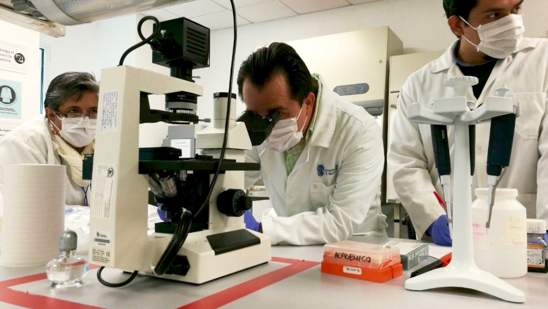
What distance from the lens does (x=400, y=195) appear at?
4.99ft

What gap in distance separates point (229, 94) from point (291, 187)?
29.3 inches

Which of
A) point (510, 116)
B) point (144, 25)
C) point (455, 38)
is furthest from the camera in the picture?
point (144, 25)

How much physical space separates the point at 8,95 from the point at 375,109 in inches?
102

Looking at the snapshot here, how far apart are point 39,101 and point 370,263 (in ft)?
13.7

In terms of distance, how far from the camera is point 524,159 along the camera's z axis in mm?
1428

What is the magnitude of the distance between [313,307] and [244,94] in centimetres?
90

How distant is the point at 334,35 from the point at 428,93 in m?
2.01

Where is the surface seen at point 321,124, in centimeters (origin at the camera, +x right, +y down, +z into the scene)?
(18, -11, 149)

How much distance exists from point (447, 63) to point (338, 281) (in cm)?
115

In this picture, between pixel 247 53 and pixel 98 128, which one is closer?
pixel 98 128

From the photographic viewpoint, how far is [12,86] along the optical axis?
2.56 meters

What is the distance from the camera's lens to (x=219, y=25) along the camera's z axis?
4590mm

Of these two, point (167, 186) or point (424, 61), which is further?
point (424, 61)

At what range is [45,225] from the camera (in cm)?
87

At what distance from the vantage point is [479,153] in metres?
1.51

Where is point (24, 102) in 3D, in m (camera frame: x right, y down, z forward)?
(-1.63, -0.34, 2.63)

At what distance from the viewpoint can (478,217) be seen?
2.62ft

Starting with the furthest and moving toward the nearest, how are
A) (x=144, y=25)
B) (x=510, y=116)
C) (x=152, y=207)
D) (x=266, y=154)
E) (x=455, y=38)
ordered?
(x=144, y=25), (x=455, y=38), (x=266, y=154), (x=152, y=207), (x=510, y=116)

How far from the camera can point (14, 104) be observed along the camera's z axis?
257 centimetres

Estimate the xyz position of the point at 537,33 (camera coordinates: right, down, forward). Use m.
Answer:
(2.04, -0.93, 3.10)

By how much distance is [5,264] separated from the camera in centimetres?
87

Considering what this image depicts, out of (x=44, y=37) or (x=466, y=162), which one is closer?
(x=466, y=162)
